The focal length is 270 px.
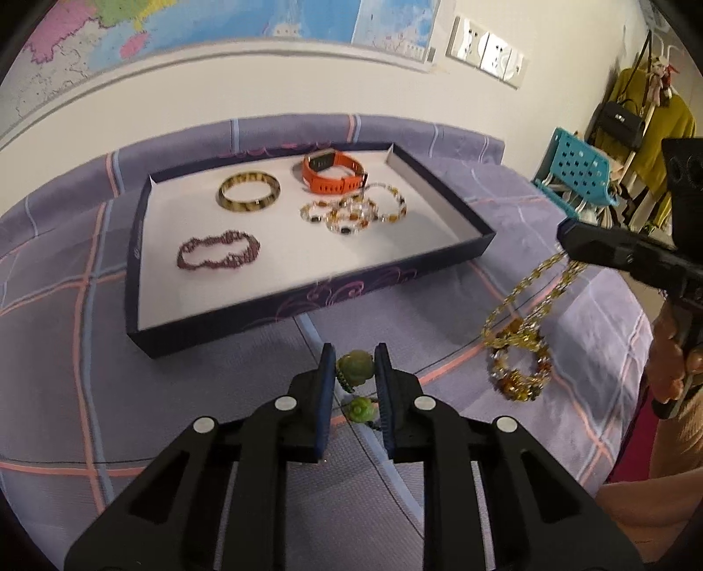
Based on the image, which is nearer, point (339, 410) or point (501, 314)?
point (339, 410)

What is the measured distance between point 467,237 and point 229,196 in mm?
240

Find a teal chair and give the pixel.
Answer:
(575,169)

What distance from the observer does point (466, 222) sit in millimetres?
255

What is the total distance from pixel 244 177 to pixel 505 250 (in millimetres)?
295

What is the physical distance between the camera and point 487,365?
172 millimetres

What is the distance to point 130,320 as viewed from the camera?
0.113 meters

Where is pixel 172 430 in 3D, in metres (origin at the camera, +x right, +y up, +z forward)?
(-0.099, -0.080, 0.107)

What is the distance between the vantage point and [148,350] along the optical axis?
4.79 inches

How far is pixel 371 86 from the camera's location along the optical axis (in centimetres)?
32.4

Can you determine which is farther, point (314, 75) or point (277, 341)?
point (314, 75)

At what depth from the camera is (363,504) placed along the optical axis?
0.105m

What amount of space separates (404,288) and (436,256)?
0.035m

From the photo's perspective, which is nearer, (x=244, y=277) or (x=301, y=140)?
(x=244, y=277)

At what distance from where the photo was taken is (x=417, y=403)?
0.078 meters

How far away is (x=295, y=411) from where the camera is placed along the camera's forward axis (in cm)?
7.6

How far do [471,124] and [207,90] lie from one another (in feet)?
1.616

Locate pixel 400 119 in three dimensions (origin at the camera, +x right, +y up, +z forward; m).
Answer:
(0.078, 0.270, 0.379)

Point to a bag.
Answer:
[621, 125]
